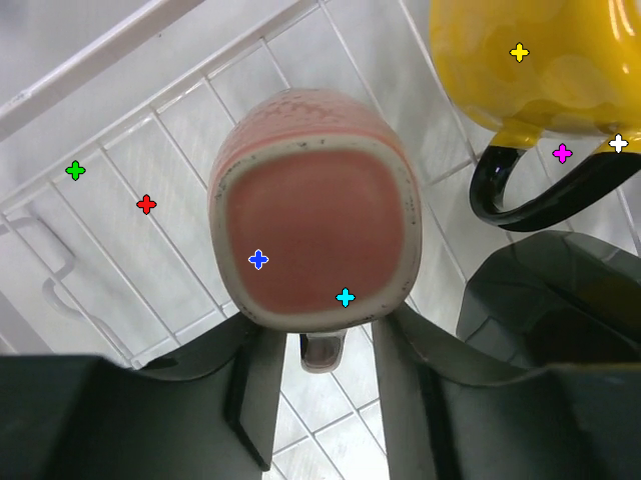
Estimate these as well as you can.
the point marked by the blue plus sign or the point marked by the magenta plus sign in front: the point marked by the blue plus sign
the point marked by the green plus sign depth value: 20.0 centimeters
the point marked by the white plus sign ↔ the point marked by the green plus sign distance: 22.7 centimeters
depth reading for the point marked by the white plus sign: 9.2 centimeters
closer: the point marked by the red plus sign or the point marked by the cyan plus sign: the point marked by the cyan plus sign
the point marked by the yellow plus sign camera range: 10.0 centimeters
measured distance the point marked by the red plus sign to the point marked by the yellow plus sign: 18.3 centimeters
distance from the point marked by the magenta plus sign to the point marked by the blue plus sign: 19.5 centimeters
